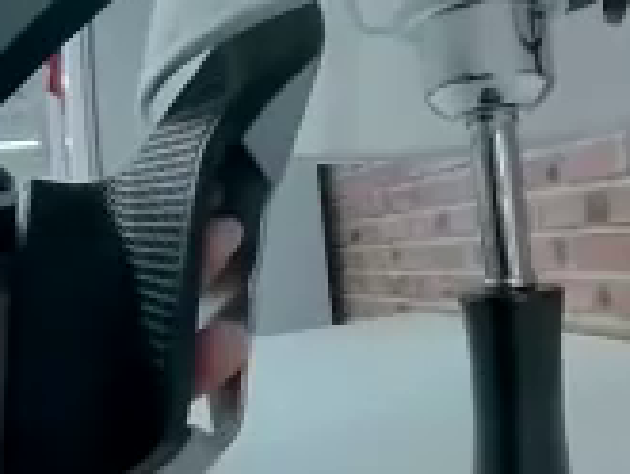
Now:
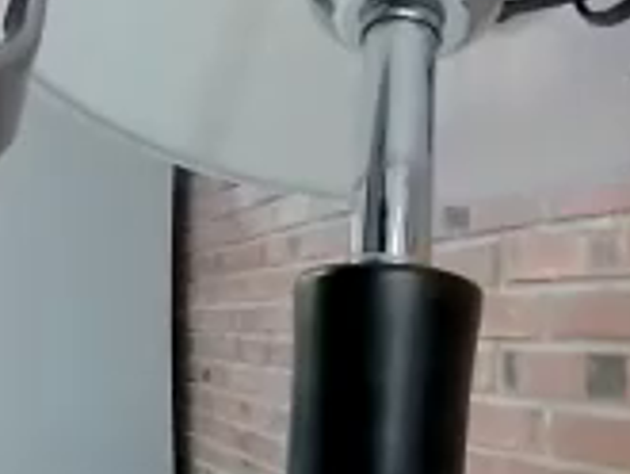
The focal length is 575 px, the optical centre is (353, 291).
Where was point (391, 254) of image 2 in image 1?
moved
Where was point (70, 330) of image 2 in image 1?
hidden
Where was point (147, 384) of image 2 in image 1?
[302, 248]
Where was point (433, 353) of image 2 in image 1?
moved
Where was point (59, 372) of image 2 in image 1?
hidden
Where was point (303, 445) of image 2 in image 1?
moved
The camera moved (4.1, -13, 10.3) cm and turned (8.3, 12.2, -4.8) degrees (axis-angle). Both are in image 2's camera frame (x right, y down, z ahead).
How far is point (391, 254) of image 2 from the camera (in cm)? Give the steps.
Same point in image 1: it moved, so can't triangulate
Depth ~ 10.6 cm
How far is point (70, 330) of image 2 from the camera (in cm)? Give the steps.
Same point in image 1: hidden, so can't triangulate
Depth ~ 109.0 cm
